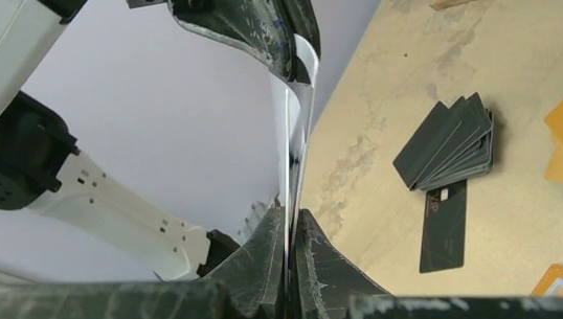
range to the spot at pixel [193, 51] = 0.795 meters
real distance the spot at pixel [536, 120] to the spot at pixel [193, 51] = 0.583 meters
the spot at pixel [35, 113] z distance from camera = 0.445 meters
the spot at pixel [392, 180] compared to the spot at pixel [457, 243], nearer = the spot at pixel [457, 243]
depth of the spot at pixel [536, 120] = 0.370 meters
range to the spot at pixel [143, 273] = 0.876 meters
